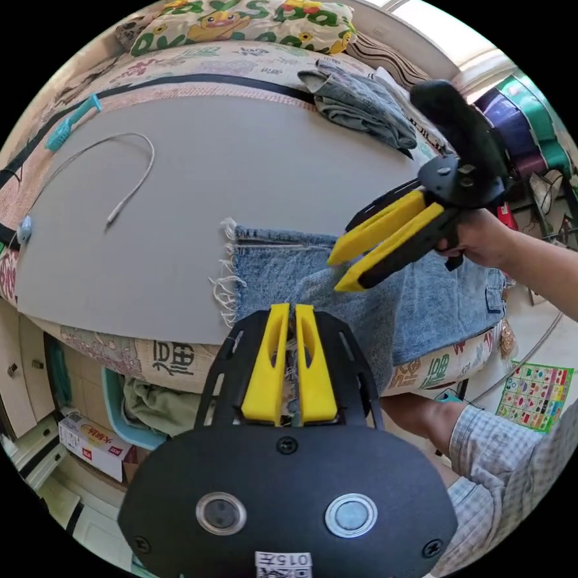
Is the spot at pixel (164,310) less than 30 centimetres away from where the picture was taken? Return a boolean.
True

Is the spot at pixel (437,315) less than 10 centimetres away from where the picture was taken? Return a boolean.
False

Is the spot at pixel (240,312) less than 8 centimetres away from where the picture was taken? Return a boolean.
False

Is the spot at pixel (293,190) less than 40 centimetres away from where the picture was taken? Return a boolean.
True

Is the spot at pixel (297,182) less than 43 centimetres away from where the picture was taken? Return a boolean.
True

Is the spot at pixel (279,277) less than 9 centimetres away from where the picture was taken? Return a boolean.
False

What's the camera's distance to the spot at pixel (304,159)? Use centimeters. Spell it out.
Twenty-four centimetres.

